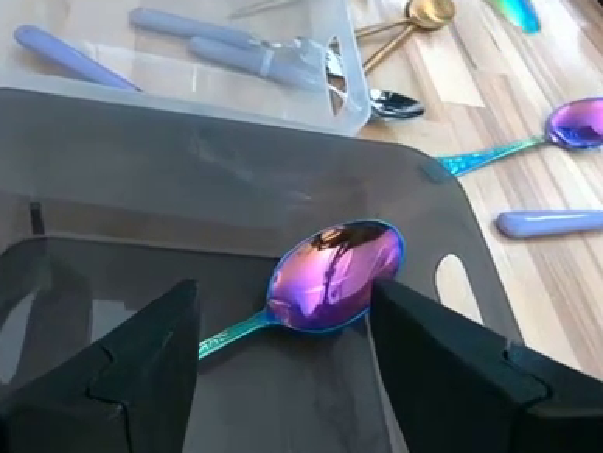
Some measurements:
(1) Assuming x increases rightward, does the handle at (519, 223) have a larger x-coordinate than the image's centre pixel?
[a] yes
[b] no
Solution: [a]
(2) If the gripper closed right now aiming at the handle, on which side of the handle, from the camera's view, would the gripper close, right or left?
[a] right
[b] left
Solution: [b]
